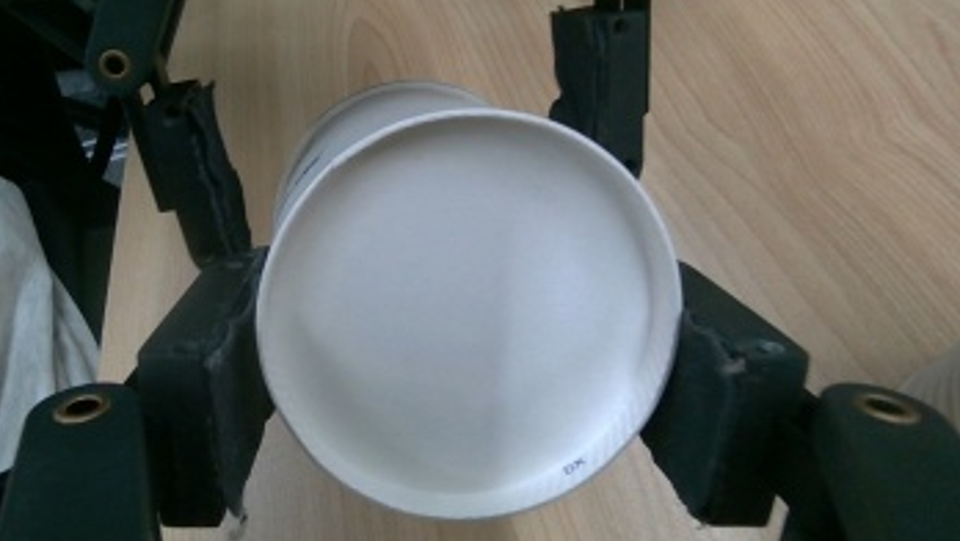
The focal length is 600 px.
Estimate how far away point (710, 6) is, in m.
0.271
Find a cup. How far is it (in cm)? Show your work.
Location: (470, 307)
Opposite edges: (398, 509), (529, 116)
Size in the image = √((529 - 398)² + (509 - 116)²) = 414 px
True size ≈ 5.2 cm
Distance = focal length × true size / size in the image = 600 × 5.2 / 414 = 7.5 cm
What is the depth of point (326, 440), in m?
0.079
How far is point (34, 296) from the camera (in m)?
0.233
